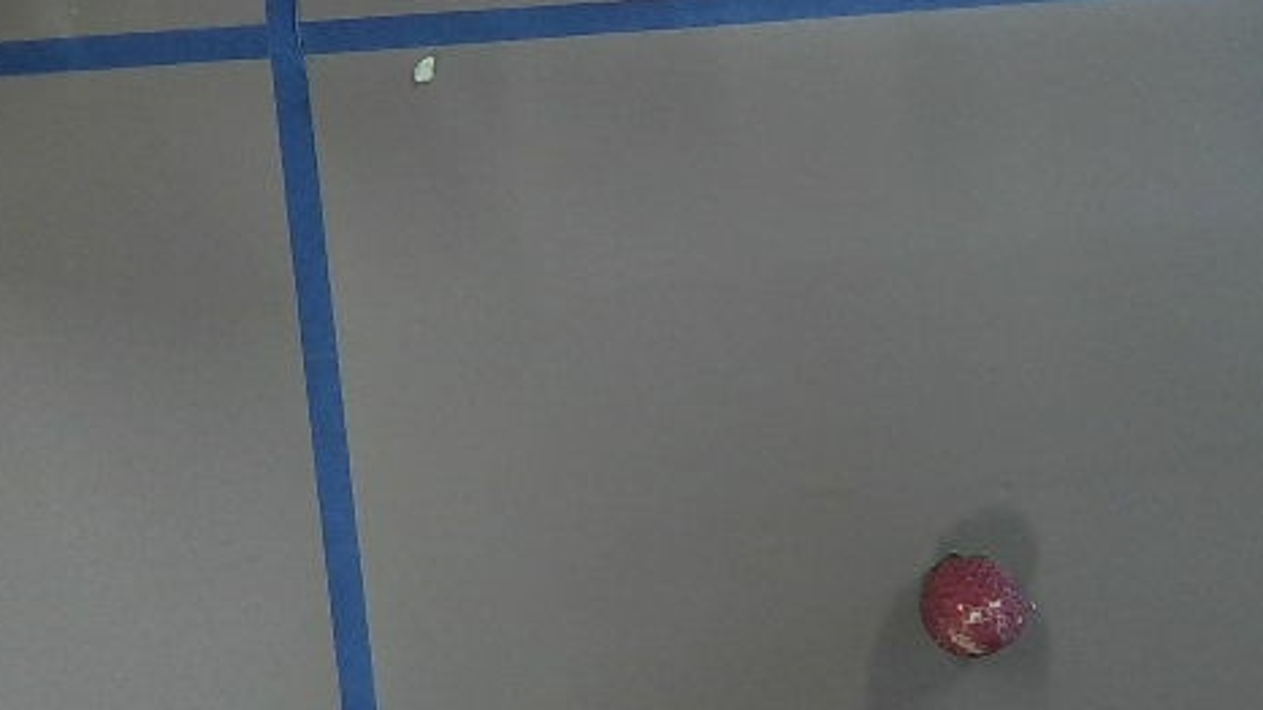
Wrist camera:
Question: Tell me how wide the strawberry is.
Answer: roughly 3.1 cm

